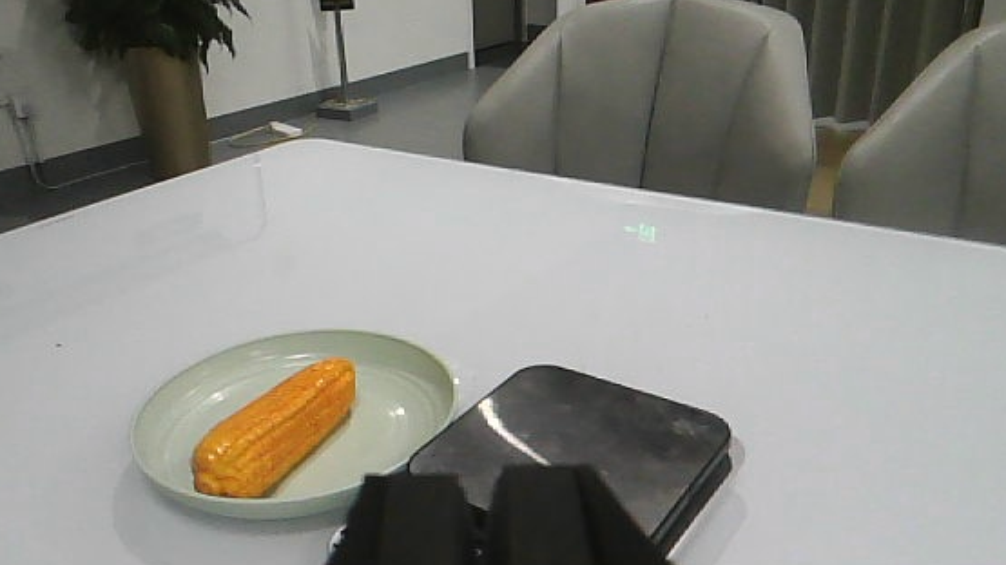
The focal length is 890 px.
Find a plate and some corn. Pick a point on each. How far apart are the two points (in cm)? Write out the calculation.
Plate: pixel (405, 390), depth ≈ 59.6 cm
Corn: pixel (243, 457), depth ≈ 48.2 cm
Difference across the image ≈ 8.3 cm
Depth difference = 59.6 - 48.2 = 11.4 cm
Total distance = sqrt(difference across the image^2 + depth difference^2) = sqrt(8.3^2 + 11.4^2) = 14.1 cm
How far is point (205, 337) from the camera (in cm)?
70.4
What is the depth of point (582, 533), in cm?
10.1
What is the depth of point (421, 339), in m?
0.681
